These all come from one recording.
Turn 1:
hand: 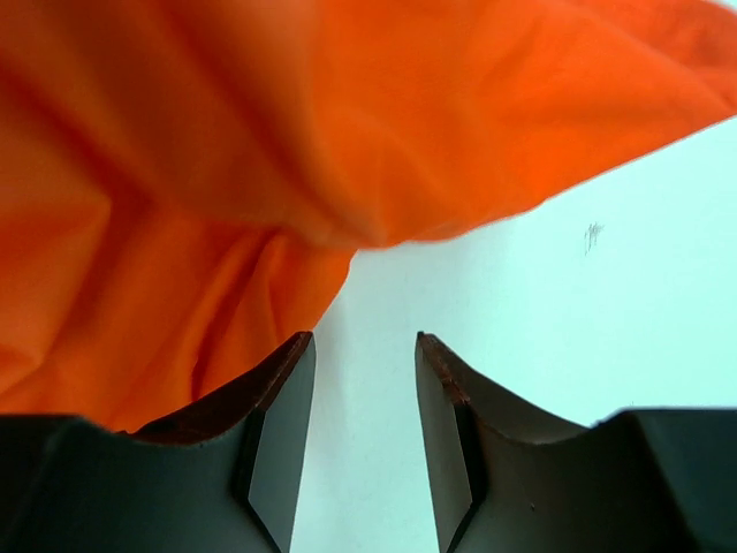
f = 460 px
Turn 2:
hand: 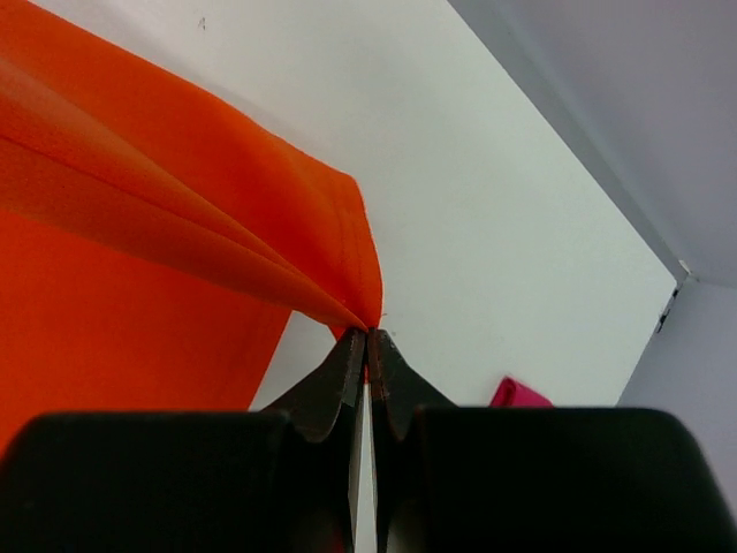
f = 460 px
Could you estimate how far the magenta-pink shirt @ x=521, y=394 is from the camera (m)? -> 0.320 m.
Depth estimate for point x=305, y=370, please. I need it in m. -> 0.241 m.
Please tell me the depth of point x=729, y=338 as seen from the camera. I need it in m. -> 0.430 m.
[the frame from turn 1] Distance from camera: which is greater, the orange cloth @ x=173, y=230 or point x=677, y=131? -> Point x=677, y=131.
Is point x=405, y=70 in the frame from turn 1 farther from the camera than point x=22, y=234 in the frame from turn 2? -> Yes.
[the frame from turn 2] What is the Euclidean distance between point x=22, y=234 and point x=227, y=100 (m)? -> 0.094 m.
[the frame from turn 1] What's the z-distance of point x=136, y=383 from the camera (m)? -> 0.189 m.
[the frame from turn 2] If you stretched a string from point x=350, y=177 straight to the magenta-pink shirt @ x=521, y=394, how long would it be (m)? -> 0.201 m.
